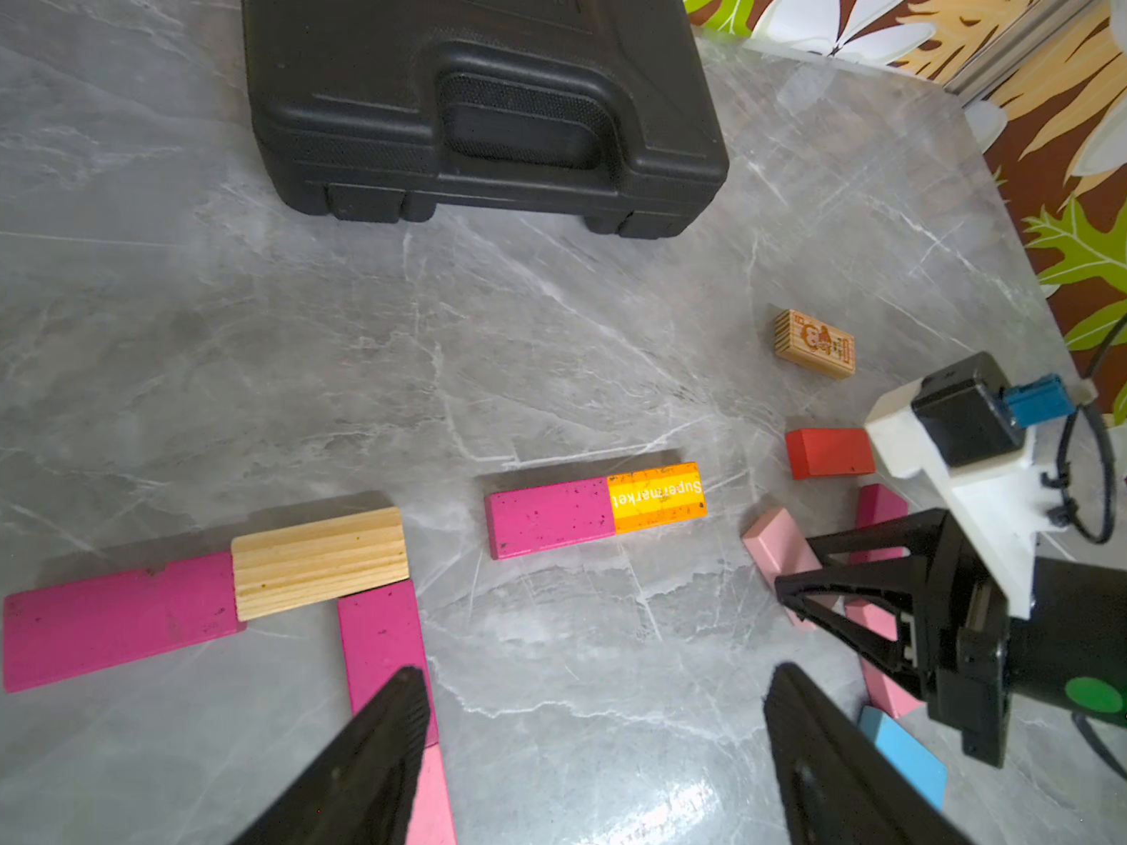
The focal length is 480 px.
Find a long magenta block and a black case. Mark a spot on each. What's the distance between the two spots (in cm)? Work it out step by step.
Long magenta block: pixel (378, 617), depth: about 19.1 cm
Black case: pixel (539, 105), depth: about 24.5 cm
Gap across the image: about 23.1 cm
Depth gap = 24.5 - 19.1 = 5.4 cm
Total distance = sqrt(gap across the image^2 + depth gap^2) = sqrt(23.1^2 + 5.4^2) = 23.7 cm
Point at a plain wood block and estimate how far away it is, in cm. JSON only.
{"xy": [321, 561], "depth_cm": 18.9}
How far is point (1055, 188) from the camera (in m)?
0.552
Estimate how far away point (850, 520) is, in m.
0.324
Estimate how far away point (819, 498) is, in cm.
31.9
